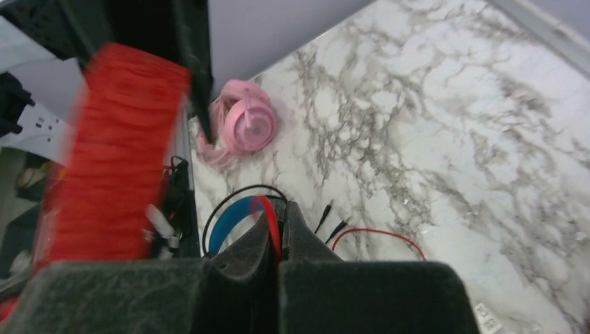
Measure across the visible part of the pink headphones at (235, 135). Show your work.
Physical size ≈ 19.0 cm
Edge pixels: (221, 167), (257, 86)
Size in the image = √((257 − 221)² + (167 − 86)²) = 89 px
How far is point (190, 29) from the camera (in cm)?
17.3
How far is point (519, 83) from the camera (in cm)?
46.7
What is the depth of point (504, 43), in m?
0.507
